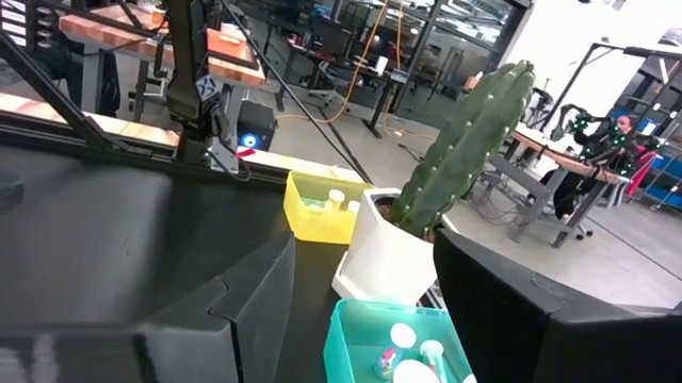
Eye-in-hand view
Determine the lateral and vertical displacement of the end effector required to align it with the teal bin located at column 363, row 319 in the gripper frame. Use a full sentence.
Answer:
Aligning the claw with the teal bin located at column 363, row 319 in the gripper's own frame takes 1.7 cm right and 21.8 cm down.
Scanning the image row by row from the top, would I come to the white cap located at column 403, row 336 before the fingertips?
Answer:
No.
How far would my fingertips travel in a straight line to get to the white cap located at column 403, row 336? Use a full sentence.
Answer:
The gap from the gripper tips to the white cap located at column 403, row 336 is around 29.1 cm.
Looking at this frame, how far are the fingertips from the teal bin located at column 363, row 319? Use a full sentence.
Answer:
The teal bin is located 30.8 cm from the end effector's fingertips.
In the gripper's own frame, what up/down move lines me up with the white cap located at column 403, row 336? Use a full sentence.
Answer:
For the arm to point straight at the white cap located at column 403, row 336, its up/down shift in the gripper's own frame is 21.5 cm down.
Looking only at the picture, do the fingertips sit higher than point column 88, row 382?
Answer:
Yes.
